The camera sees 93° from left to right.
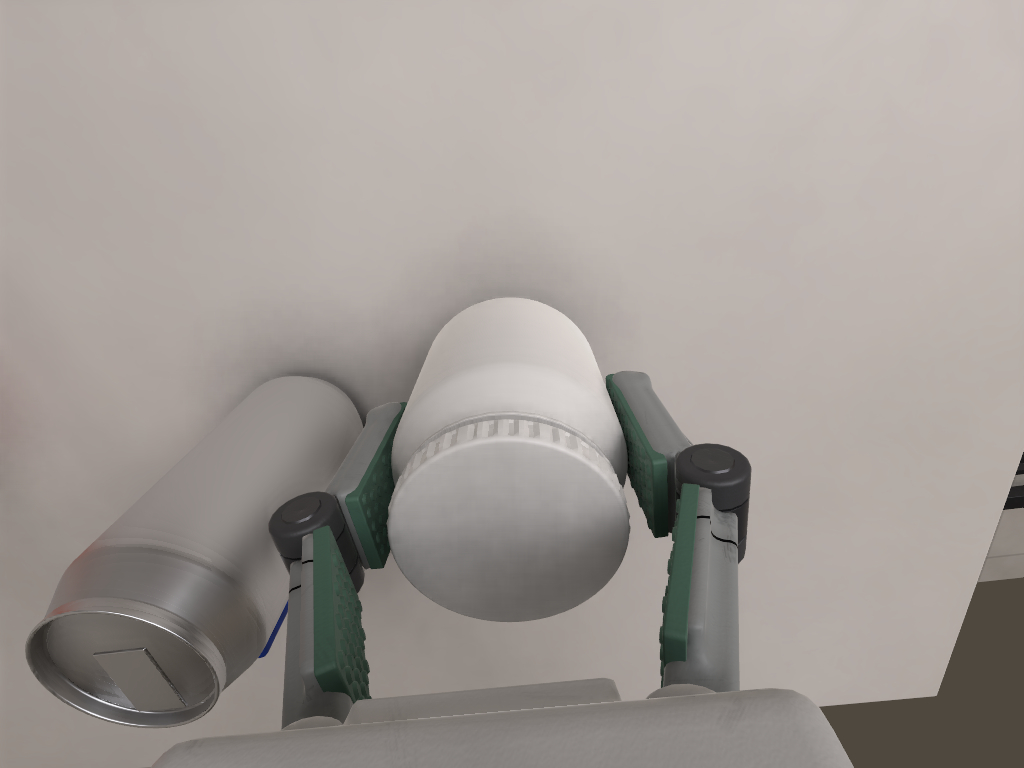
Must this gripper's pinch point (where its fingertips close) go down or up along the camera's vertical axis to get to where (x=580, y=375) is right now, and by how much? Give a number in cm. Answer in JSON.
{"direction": "up", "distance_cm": 1.8}

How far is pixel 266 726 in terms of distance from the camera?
353 mm

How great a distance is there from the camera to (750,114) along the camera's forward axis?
0.182 m

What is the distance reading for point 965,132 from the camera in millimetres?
185

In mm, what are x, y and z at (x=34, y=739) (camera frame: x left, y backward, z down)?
(353, -362, 263)

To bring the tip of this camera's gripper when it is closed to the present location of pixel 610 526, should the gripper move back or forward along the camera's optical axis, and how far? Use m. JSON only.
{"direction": "back", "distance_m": 0.047}

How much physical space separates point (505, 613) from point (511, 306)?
3.69 inches

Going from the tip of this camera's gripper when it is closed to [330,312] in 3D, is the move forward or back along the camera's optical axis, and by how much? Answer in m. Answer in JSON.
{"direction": "forward", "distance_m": 0.059}

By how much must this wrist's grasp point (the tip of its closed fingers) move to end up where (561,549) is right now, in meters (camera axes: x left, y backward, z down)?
(-0.012, 0.044, 0.022)

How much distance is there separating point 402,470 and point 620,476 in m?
0.057

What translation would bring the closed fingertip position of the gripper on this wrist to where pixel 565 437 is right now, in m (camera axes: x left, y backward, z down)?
(-0.012, 0.051, -0.004)

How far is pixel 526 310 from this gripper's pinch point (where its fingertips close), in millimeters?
41

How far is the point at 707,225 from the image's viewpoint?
200mm

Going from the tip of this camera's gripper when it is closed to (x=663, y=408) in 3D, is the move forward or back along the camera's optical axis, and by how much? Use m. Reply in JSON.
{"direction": "back", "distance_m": 0.022}

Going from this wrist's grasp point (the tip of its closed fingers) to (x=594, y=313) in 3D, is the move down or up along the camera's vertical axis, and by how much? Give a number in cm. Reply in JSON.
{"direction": "up", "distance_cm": 4.7}

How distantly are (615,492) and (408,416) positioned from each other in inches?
2.18

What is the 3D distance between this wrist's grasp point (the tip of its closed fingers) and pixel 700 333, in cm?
11.3

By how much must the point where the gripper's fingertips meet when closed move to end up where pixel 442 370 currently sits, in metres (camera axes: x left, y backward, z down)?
(0.018, 0.027, -0.020)

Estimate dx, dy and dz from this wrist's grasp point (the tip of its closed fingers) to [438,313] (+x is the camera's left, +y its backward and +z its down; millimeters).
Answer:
(32, -59, -47)

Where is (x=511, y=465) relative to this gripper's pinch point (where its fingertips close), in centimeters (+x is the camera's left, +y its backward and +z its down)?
(0.0, 5.4, 0.1)
